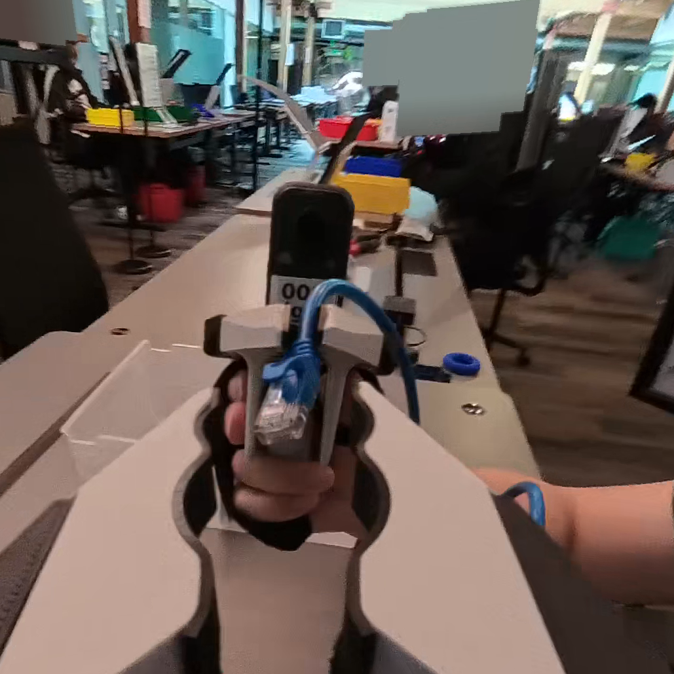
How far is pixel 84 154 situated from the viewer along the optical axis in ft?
14.31

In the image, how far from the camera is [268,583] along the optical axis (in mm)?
431

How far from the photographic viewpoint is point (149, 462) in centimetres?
9.7

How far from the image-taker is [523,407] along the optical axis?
2.32m

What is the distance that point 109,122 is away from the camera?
4.18m

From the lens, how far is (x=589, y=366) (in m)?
2.81

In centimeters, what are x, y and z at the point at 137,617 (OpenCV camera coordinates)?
(-2.8, 3.9, 6.4)

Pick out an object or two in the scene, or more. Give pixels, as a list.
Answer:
- clear plug (282, 411)
- clear bin (124, 407)

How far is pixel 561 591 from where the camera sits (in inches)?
2.89

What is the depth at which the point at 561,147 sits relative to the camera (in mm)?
2430
